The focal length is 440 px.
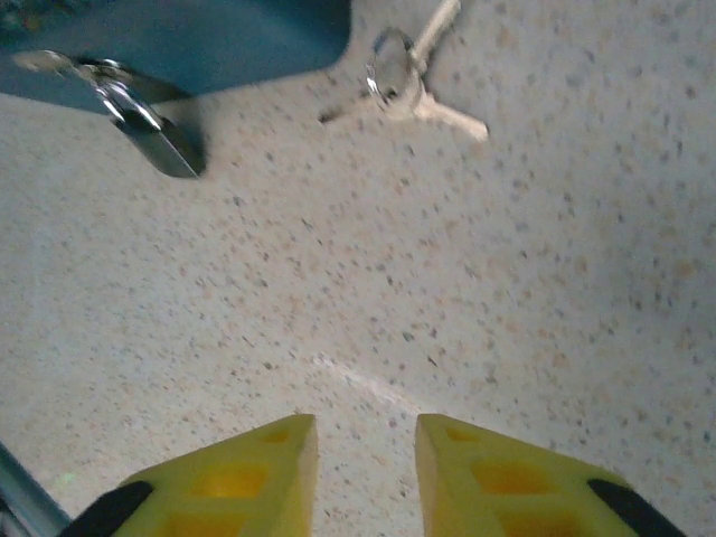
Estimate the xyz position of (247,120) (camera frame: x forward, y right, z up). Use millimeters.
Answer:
(186, -48, 65)

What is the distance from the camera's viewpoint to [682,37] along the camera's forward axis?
11.0cm

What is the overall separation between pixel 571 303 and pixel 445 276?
0.129 ft

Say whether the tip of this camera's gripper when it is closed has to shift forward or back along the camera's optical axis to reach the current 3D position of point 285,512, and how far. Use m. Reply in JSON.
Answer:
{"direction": "back", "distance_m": 0.031}

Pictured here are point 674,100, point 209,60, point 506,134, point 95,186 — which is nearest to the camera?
point 674,100

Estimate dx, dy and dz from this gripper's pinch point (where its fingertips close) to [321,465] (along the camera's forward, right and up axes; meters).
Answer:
(0.091, -0.017, -0.047)

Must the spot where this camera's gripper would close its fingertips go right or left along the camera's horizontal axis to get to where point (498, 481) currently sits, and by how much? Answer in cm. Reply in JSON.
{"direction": "right", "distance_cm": 2.2}

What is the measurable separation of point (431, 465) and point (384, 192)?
10.2 cm

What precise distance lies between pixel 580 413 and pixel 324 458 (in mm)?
102

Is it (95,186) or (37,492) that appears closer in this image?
(95,186)

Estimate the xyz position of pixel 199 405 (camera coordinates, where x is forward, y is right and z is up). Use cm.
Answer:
(22.1, -8.1, -6.7)

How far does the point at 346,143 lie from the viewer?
0.163 m

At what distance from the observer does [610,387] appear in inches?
4.95

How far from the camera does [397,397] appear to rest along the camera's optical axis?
0.162m

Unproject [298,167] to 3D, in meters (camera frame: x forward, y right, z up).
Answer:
(0.175, -0.025, 0.042)

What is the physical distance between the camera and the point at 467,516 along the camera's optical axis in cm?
5.5

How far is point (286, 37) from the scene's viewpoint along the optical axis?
0.460 feet

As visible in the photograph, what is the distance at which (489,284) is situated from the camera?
0.141 m

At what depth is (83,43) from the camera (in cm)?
14.0

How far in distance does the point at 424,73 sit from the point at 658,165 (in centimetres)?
7.5

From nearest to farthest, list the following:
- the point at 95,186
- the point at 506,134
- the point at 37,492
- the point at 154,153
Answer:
1. the point at 506,134
2. the point at 154,153
3. the point at 95,186
4. the point at 37,492

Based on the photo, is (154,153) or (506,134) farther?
(154,153)

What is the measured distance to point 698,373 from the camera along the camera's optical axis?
0.376ft

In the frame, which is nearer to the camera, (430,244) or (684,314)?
(684,314)

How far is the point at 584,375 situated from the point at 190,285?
175 millimetres

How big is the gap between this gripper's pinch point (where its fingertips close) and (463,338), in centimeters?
6.5
